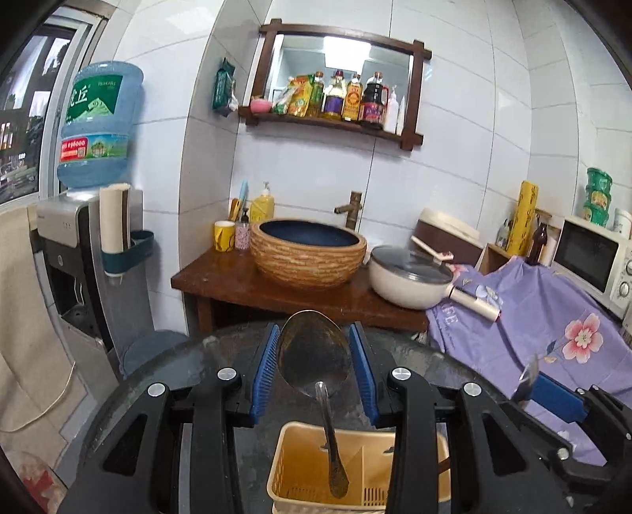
Report the point-to-point distance between the lidded cream pan at (410, 276) and the basin at (308, 253). Tell me briefly.
=> Around 288 millimetres, point to point.
Work out whether the lidded cream pan at (410, 276) or the beige plastic utensil basket at (292, 458) is the more distant one. Tell me briefly.
=> I think the lidded cream pan.
Please give distance of pixel (109, 288) from pixel (108, 239). Tell me briefly.
=> roughly 176 millimetres
Pixel (281, 113) is less than 1800 millimetres from camera, true? Yes or no?
=> yes
I want to know how far the basin at (308, 253) is from the camera. Tell me briefly.
=> About 633 millimetres from the camera.
